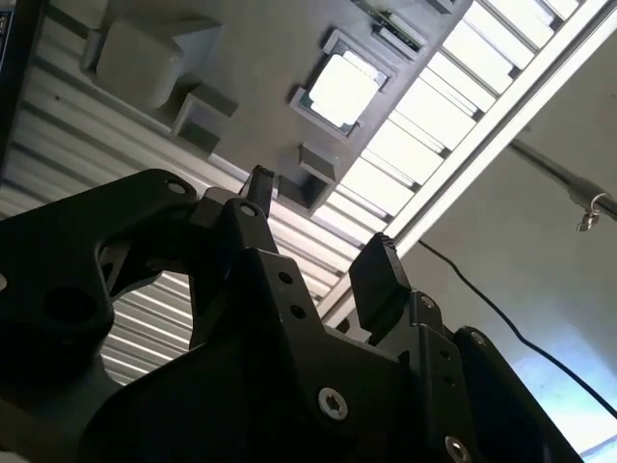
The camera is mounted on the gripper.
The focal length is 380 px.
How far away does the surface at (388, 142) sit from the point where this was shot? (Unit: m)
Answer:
0.330 meters.
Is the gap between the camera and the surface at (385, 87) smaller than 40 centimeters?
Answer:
Yes.
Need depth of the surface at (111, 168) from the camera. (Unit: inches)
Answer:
13.3 inches.
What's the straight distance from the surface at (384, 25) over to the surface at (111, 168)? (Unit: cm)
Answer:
25.6 centimeters.
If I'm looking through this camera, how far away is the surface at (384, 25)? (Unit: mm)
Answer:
259 millimeters.
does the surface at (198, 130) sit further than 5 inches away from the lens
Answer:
Yes.
